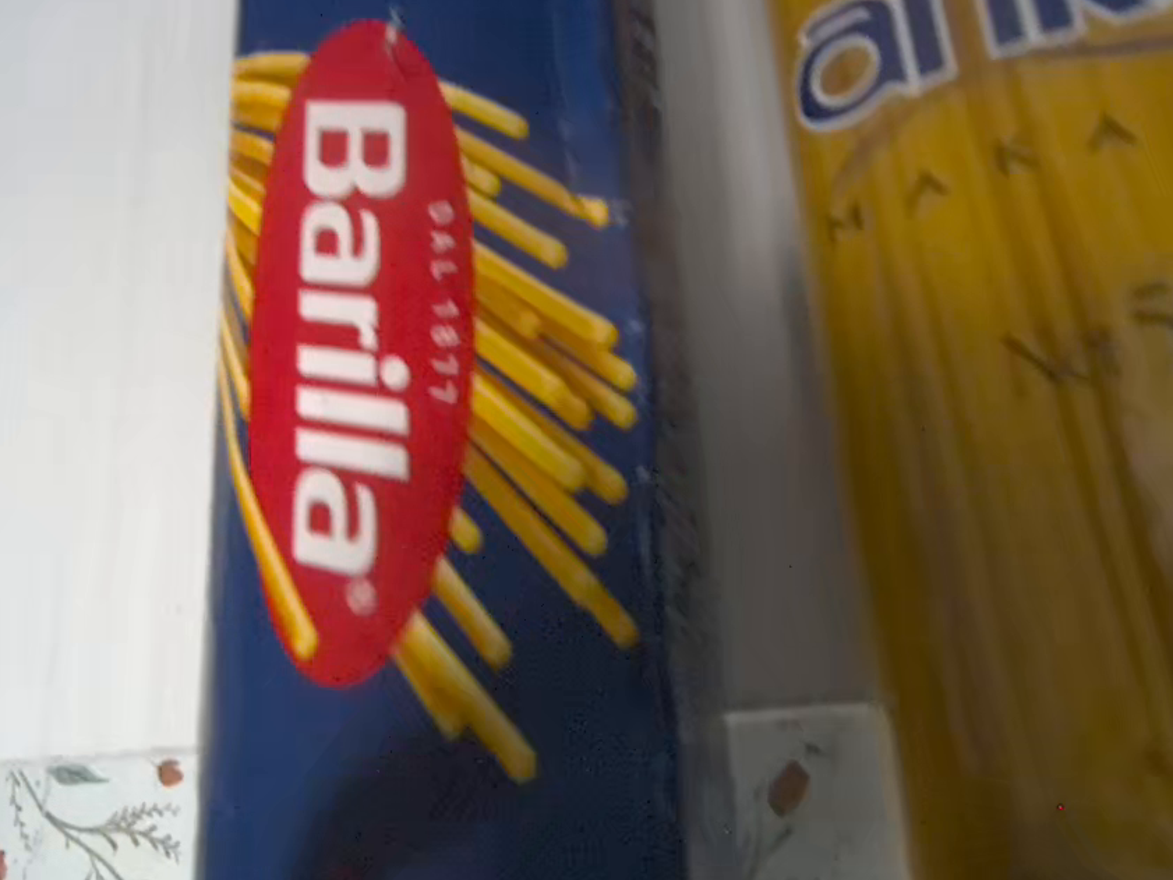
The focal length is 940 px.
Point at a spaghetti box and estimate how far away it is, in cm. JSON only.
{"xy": [445, 682], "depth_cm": 10.1}
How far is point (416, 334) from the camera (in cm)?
11.3
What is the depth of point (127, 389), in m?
0.189
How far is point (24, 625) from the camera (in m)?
0.183
